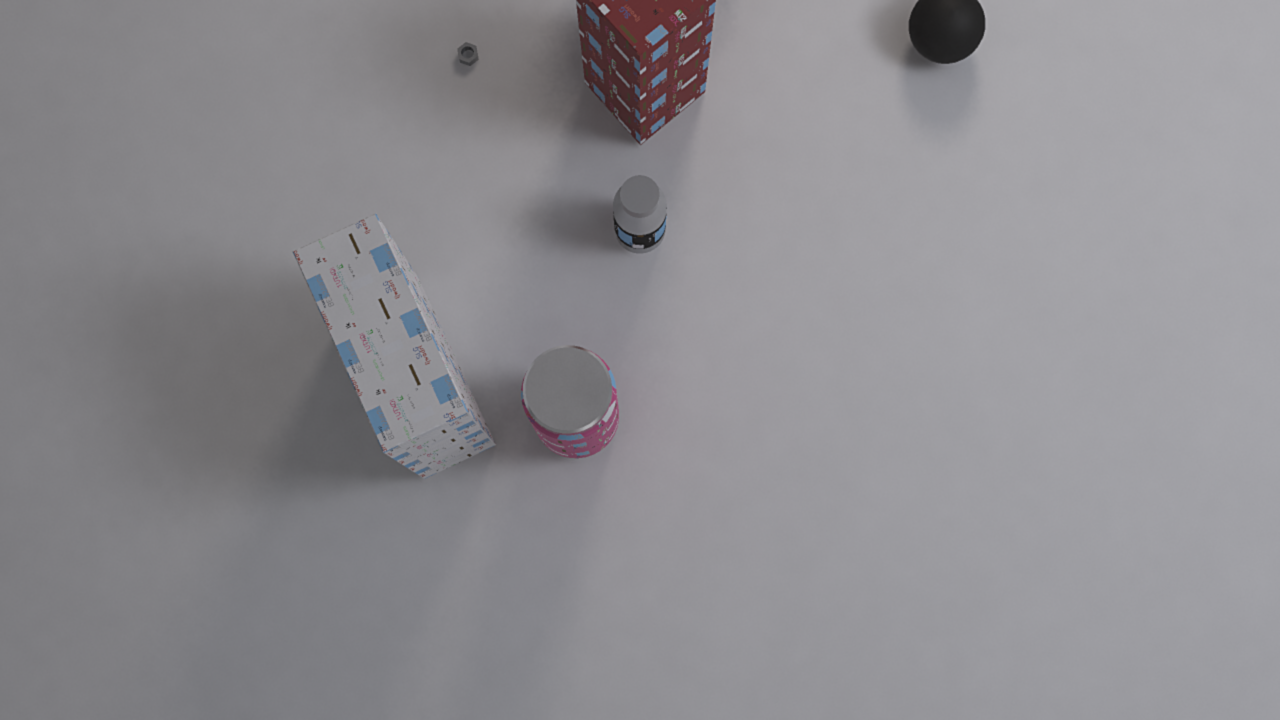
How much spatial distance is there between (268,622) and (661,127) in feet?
1.679

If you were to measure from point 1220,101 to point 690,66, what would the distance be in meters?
0.456

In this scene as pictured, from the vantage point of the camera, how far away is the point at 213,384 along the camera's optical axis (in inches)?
47.50

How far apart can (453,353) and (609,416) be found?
0.195 metres

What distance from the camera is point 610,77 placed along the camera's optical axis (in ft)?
3.803

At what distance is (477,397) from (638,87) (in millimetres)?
284

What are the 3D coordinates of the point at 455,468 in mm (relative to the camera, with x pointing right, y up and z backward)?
(-148, -87, -1194)

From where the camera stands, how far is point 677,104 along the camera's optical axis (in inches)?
47.91

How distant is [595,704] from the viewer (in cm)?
116.2

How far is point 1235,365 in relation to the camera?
1.207 m

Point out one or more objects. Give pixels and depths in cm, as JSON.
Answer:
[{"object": "nut", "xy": [463, 50], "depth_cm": 125.1}, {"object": "box", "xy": [393, 348], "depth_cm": 101.3}]

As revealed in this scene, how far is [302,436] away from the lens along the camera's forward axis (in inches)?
47.21

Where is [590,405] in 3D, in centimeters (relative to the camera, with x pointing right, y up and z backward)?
(-3.5, -3.2, -105.4)

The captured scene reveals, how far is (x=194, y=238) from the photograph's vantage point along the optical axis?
1.228 metres

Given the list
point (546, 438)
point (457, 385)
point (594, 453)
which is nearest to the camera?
point (457, 385)

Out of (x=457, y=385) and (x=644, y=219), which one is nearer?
(x=457, y=385)

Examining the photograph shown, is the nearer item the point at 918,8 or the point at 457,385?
the point at 457,385

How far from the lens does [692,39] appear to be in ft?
3.606
